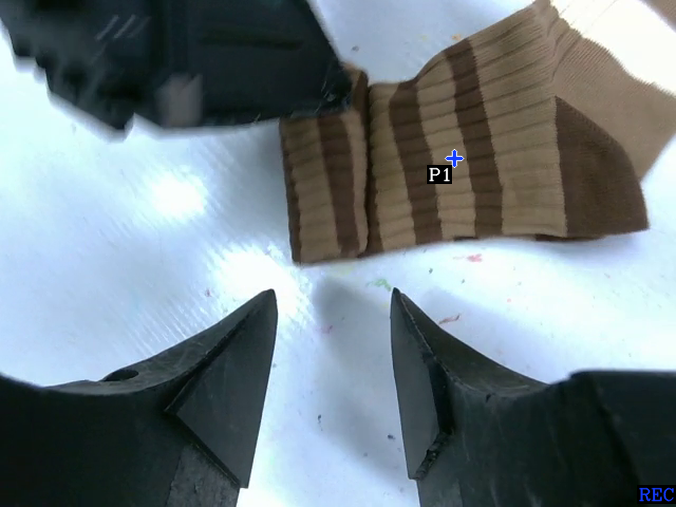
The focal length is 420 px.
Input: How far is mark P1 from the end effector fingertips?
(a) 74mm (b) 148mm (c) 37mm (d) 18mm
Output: (a) 74mm
